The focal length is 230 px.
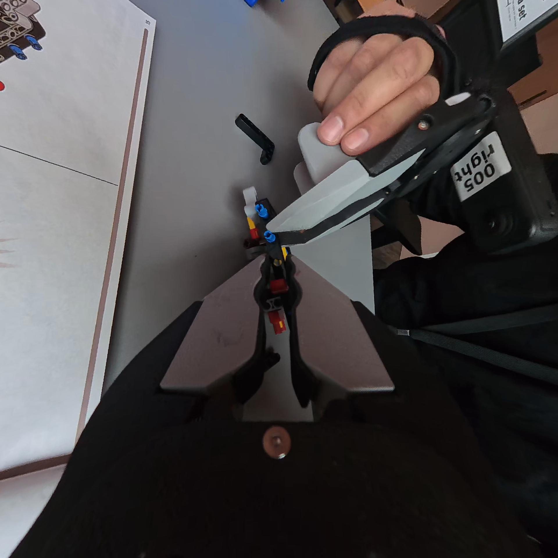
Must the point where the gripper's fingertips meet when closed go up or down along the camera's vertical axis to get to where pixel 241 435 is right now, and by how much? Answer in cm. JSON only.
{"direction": "down", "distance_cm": 4.9}

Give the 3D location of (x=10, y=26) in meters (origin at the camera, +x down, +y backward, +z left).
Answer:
(-0.120, -0.111, 0.127)

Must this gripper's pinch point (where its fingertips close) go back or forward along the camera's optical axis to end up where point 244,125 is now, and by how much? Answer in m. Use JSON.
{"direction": "forward", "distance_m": 0.048}

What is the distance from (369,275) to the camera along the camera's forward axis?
31.4 cm

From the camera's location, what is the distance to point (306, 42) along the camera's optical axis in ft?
1.02

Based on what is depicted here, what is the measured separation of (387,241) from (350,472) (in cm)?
58.6

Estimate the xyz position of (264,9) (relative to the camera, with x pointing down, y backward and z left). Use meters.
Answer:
(-0.300, -0.261, 0.016)

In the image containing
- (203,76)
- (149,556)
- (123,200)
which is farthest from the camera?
(203,76)

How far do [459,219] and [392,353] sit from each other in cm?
38.7

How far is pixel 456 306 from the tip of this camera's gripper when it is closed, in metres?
0.28

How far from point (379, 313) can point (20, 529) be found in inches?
15.56

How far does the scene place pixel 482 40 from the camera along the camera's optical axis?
2.540ft

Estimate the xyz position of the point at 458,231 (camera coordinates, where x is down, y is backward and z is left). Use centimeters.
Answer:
(-35.5, -176.2, -134.8)

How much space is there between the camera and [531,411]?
0.753ft

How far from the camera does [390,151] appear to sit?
12.6 cm

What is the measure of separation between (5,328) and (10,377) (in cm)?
1.9

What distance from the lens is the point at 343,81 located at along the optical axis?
15.5 cm

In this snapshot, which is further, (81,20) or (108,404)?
(81,20)

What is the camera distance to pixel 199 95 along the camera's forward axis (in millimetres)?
181

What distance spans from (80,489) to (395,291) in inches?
16.00

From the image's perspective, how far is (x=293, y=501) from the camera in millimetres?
42

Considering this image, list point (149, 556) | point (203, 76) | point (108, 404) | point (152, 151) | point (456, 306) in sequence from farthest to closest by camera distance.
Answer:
1. point (456, 306)
2. point (203, 76)
3. point (152, 151)
4. point (108, 404)
5. point (149, 556)

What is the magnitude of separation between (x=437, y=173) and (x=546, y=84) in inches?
160.12

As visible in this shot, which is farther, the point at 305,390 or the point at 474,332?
the point at 474,332

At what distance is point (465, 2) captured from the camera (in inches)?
19.56

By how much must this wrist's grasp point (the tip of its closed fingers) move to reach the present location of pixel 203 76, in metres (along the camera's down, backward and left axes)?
(-0.147, -0.035, 0.060)
